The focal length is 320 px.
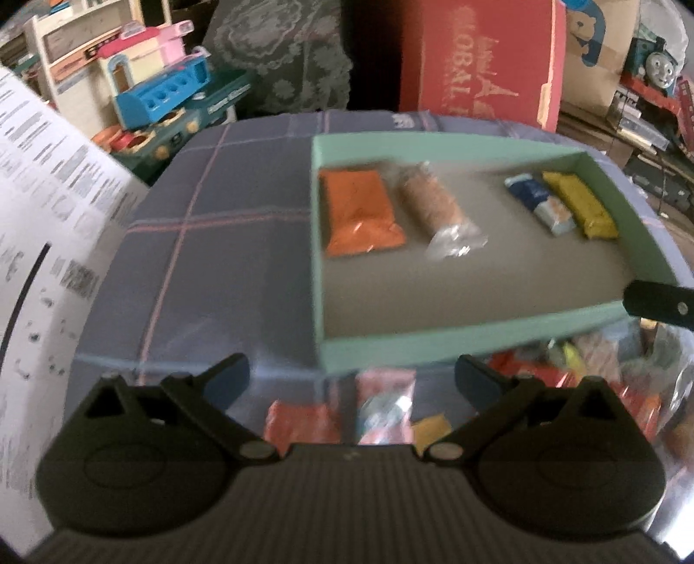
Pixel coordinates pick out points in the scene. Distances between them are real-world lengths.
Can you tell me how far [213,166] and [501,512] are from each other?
1.512 feet

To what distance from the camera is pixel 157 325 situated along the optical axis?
10.08 inches

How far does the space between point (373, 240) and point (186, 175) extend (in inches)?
11.41

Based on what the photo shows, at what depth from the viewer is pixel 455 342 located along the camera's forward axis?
0.682ft

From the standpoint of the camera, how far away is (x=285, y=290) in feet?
0.919

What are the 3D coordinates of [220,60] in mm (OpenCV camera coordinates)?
(-427, -718, 822)

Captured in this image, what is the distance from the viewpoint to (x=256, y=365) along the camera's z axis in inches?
9.39

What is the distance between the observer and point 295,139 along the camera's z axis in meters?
0.431

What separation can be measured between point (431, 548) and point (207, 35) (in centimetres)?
124.7

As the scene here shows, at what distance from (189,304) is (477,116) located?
0.607 meters

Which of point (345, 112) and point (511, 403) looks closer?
point (511, 403)

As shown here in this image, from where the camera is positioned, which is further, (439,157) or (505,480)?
(439,157)

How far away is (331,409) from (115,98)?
0.781 m

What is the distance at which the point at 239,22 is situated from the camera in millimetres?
750

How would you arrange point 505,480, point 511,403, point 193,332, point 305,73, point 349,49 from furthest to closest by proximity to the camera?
1. point 305,73
2. point 349,49
3. point 193,332
4. point 511,403
5. point 505,480

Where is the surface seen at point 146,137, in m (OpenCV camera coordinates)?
(-0.446, -0.307, 0.553)

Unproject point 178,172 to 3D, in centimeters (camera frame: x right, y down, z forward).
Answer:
(-24.5, -15.1, 39.7)

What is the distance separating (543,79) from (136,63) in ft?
3.024

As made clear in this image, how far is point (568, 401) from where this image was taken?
69 mm

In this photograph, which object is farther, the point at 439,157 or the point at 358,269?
the point at 439,157

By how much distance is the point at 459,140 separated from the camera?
1.115 ft

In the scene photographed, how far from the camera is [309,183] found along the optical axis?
0.367m

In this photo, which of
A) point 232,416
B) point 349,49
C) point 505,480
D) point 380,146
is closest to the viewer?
point 505,480
